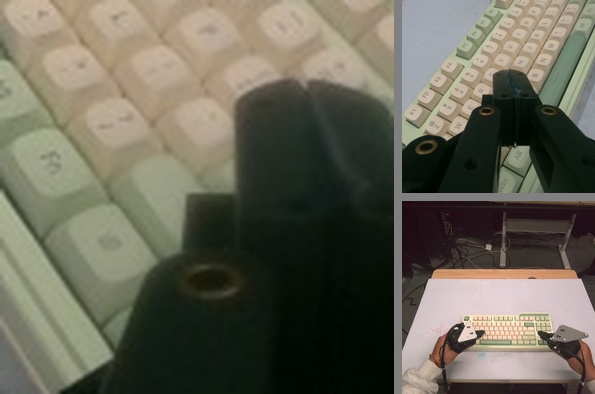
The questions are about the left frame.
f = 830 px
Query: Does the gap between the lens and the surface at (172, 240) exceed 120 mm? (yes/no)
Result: yes
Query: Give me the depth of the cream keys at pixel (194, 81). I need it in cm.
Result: 20.5 cm from the camera.
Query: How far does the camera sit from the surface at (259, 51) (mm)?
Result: Somewhere near 216 mm.
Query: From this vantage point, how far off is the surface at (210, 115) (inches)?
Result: That's 7.8 in.
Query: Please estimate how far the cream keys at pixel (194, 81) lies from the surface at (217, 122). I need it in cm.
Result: 1.4 cm
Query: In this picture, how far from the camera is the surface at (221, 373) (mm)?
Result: Roughly 64 mm.
